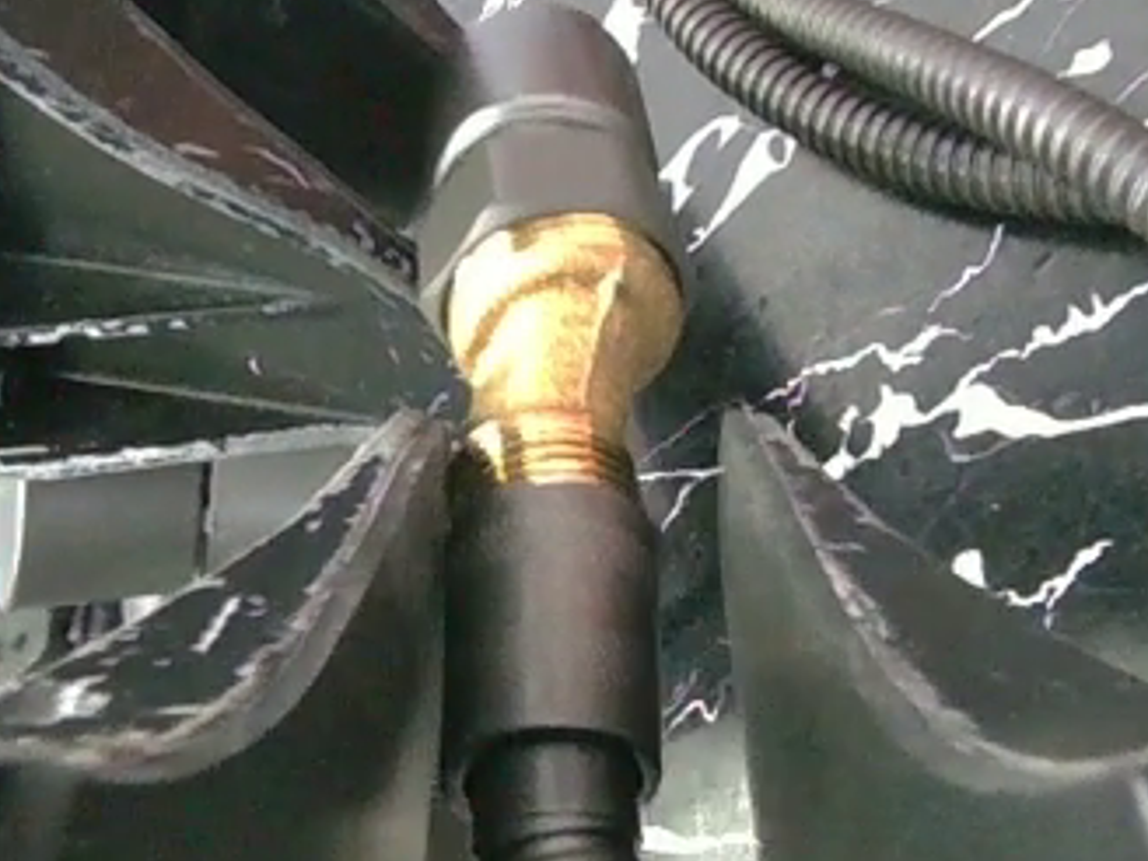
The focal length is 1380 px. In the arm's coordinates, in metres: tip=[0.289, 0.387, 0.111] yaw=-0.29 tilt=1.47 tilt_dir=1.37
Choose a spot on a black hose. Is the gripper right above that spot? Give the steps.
Black hose: pixel (551, 799)
Spot straight below the gripper: (575, 431)
Gap right in the image ≈ 0.009 m
Gap up in the image ≈ -0.040 m
Image right, in the arm's axes = (cos(yaw), sin(yaw)) = (cos(-0.29), sin(-0.29)) = (0.958, -0.286)
Image up, in the arm's axes = (-sin(yaw), cos(yaw)) = (0.286, 0.958)
Move = gap right × image right + gap up × image up = 0.009 × (0.958, -0.286) + (-0.040) × (0.286, 0.958) = (-0.003, -0.041) m
Goal = tip + move = (0.289, 0.387) + (-0.003, -0.041) = (0.286, 0.346) m
Distance to move = √((-0.003)² + (-0.041)²) = 0.041 m
Lined up (within 0.02 m)? 0.041 ≥ 0.02, so no
